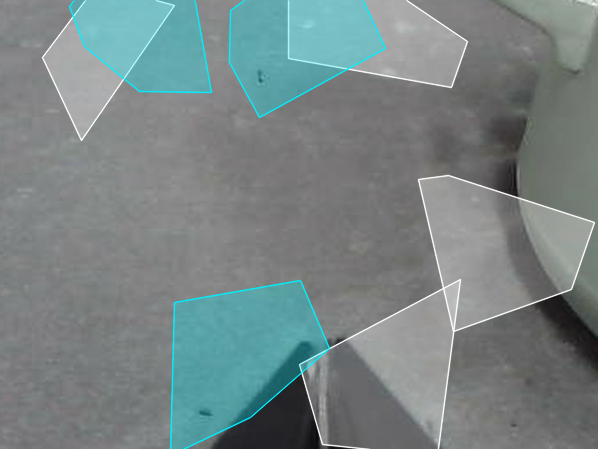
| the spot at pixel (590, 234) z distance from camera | 25.9 cm |
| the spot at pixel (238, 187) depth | 37.6 cm |
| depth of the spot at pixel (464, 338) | 29.8 cm |
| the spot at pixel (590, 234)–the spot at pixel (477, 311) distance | 6.5 cm |
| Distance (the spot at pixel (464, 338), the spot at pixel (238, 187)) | 13.3 cm |
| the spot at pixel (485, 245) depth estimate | 34.5 cm |
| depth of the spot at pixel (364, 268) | 33.0 cm |
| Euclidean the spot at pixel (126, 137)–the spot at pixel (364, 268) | 15.3 cm |
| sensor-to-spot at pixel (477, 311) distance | 31.0 cm |
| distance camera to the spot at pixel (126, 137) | 40.8 cm |
